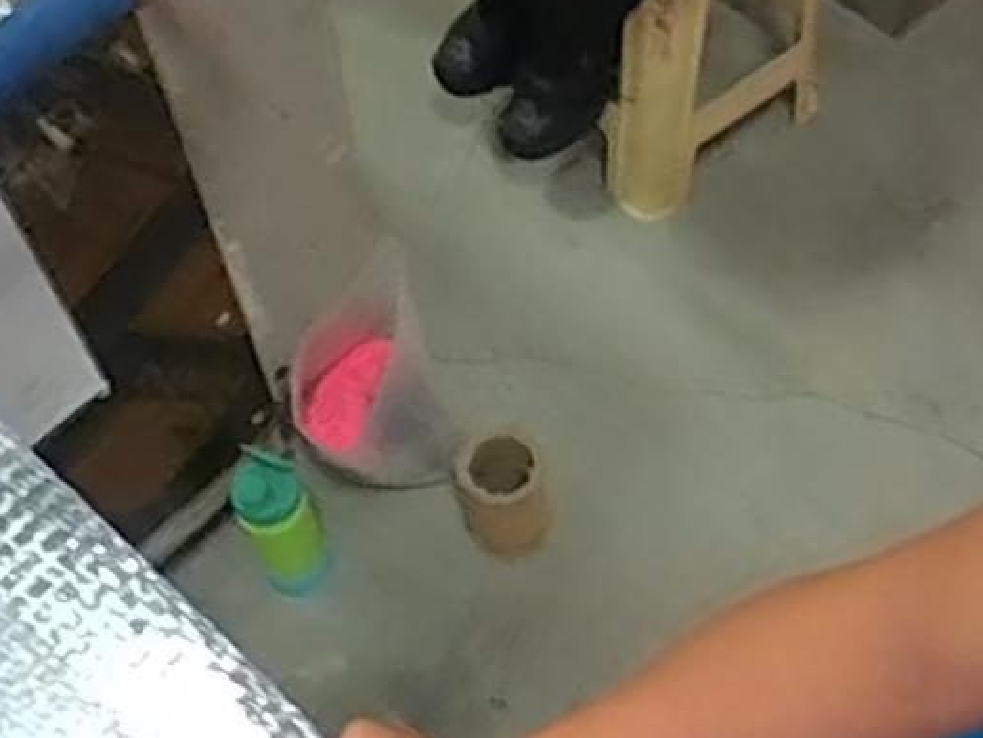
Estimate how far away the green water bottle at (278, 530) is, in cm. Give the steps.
Endpoints: (244, 452), (318, 585)
Real span ≈ 16.1 cm
Apparent span = √((318 − 244)² + (585 − 452)²) = 152 px
Focal length ≈ 1230 px
Distance = focal length × real span / apparent span = 1230 × 16.1 / 152 = 130.3 cm
